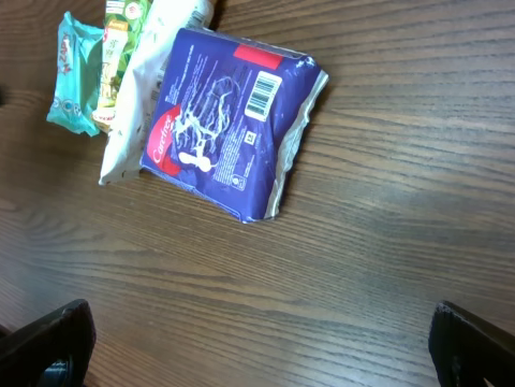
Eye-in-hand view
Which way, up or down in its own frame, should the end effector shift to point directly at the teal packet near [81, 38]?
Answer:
Up.
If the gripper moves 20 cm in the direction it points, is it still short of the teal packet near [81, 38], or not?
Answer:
Yes.
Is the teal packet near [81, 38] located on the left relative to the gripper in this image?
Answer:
Yes.
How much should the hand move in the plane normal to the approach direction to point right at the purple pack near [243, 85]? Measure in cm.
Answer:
Left: 1.3 cm / up: 3.6 cm.
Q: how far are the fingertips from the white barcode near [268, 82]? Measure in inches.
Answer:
7.4 in.
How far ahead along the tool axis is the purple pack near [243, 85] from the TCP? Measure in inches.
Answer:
7.5 in.
